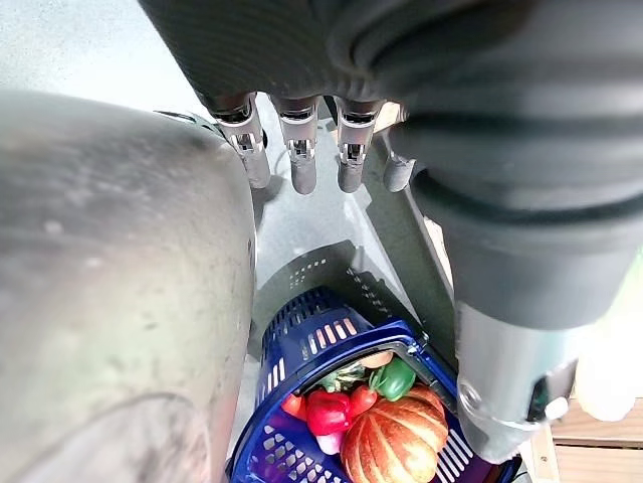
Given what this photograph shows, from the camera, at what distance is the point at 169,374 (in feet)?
0.316

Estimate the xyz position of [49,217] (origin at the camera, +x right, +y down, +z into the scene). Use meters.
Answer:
(-0.074, -0.011, 0.084)

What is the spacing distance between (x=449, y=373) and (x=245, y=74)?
17.88 inches

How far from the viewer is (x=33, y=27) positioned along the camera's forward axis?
56.9 cm

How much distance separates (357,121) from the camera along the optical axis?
5.74 inches

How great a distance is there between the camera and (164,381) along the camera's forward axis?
0.310 ft

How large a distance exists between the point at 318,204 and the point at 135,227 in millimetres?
590

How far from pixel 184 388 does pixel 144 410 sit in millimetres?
16

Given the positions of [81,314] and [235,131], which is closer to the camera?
[81,314]

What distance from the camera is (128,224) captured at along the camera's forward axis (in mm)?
100

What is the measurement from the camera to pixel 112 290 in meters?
0.088

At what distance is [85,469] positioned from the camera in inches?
2.77

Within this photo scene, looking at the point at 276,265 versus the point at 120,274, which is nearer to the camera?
the point at 120,274

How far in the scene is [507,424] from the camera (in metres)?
0.105

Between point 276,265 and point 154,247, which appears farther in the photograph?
point 276,265

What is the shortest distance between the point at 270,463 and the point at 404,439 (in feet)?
0.736

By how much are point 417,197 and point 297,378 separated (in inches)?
14.88

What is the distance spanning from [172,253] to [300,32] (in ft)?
0.265

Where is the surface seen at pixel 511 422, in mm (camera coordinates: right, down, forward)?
(59, 52, 103)

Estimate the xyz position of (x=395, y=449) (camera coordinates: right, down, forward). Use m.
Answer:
(0.108, 0.307, 0.517)

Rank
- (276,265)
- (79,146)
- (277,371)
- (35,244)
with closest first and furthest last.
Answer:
1. (35,244)
2. (79,146)
3. (277,371)
4. (276,265)

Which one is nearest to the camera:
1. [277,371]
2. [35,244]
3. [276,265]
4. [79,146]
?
[35,244]

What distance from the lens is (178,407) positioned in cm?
9.9
